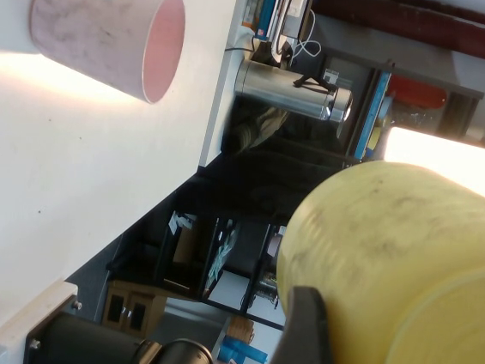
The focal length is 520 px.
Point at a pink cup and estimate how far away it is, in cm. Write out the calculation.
Pixel: (112, 32)
Opposite edges: (28, 18), (181, 50)
Span in the image = √((181 - 28)² + (50 - 18)²) = 156 px
Real span ≈ 10.1 cm
Distance = focal length · real span / span in the image = 520 · 10.1 / 156 = 33.7 cm
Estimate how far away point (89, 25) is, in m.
0.319
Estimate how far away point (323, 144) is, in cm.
176.8
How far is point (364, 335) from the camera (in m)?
0.099
